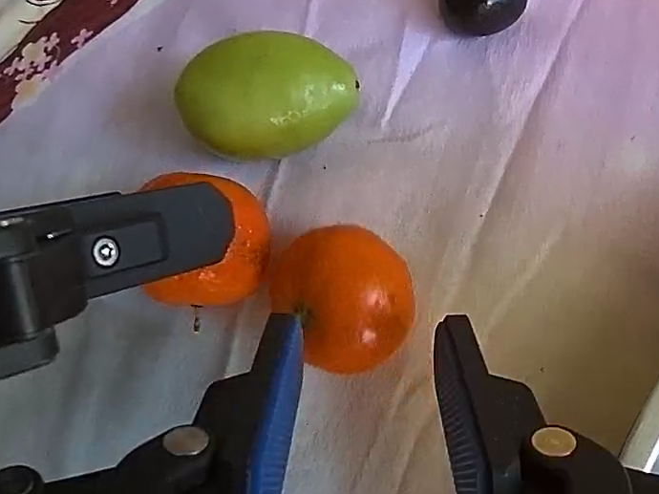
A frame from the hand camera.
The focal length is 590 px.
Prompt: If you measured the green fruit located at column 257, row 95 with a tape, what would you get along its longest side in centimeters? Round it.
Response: 5

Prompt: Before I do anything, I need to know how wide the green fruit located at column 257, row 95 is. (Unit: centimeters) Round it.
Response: 4

